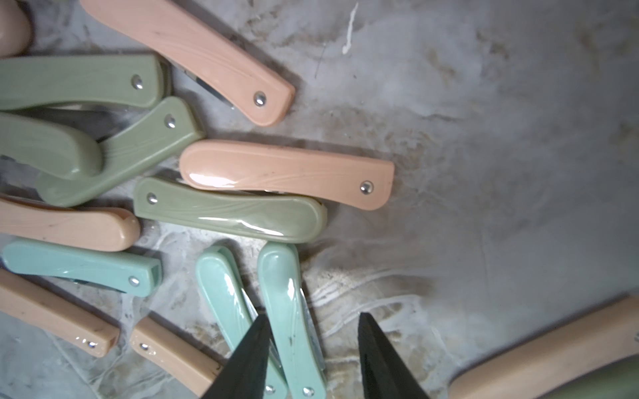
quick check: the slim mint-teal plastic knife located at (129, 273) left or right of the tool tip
left
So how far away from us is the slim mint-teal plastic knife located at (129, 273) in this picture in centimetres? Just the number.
12.4
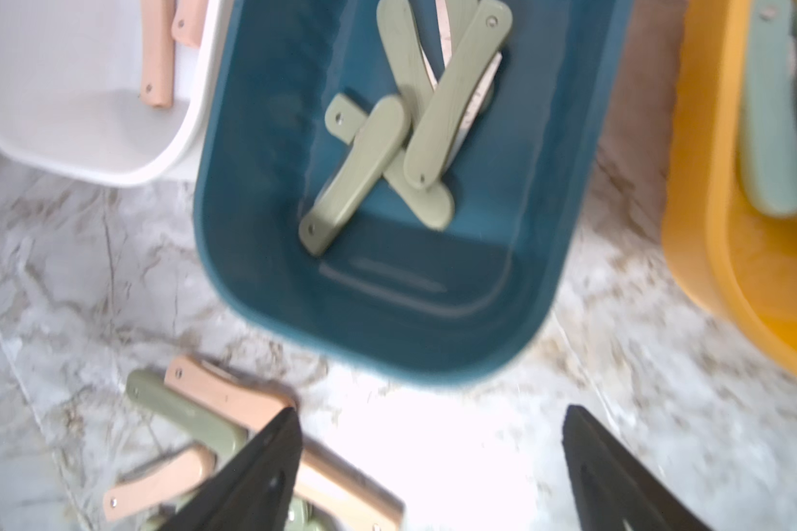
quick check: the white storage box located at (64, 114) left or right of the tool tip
left
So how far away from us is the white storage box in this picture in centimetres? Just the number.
21.5
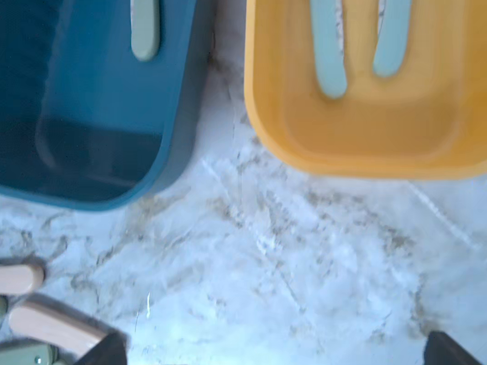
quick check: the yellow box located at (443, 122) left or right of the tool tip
right
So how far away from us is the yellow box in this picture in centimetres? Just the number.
22.7
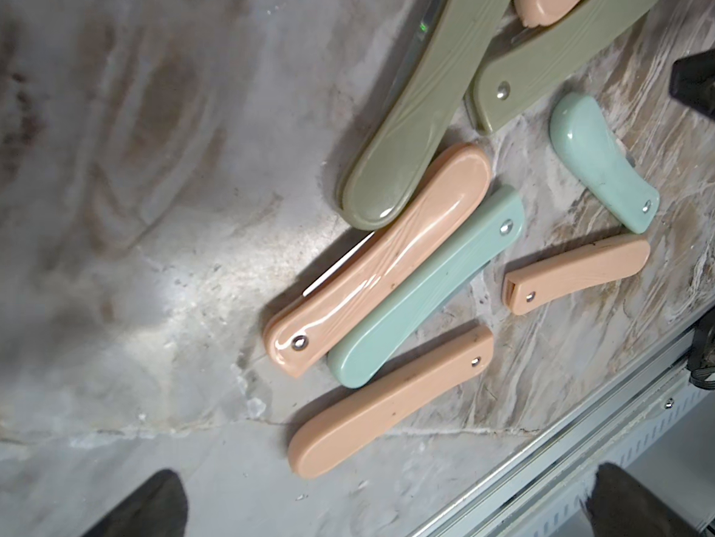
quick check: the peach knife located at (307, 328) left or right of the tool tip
left
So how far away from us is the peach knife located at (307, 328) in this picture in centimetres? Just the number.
13.5
